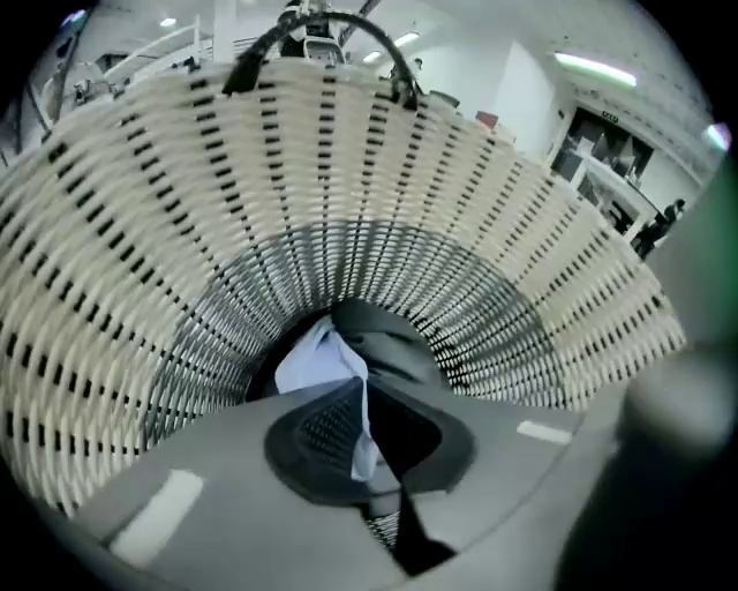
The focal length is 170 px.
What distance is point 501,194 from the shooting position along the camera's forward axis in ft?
0.495

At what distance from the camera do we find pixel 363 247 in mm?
209

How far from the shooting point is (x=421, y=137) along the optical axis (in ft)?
0.409

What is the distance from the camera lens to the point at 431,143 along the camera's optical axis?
0.425ft

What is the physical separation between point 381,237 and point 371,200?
4.7cm

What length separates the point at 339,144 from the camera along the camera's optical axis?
4.77 inches

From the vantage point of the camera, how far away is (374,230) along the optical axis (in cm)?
19.9

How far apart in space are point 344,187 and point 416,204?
0.088 meters

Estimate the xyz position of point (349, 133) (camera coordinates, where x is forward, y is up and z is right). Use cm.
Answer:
(10.8, 12.4, -1.0)

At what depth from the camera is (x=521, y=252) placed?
17.1 centimetres

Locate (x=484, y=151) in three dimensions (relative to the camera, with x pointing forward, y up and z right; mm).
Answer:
(129, 144, 126)

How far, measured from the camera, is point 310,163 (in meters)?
0.126

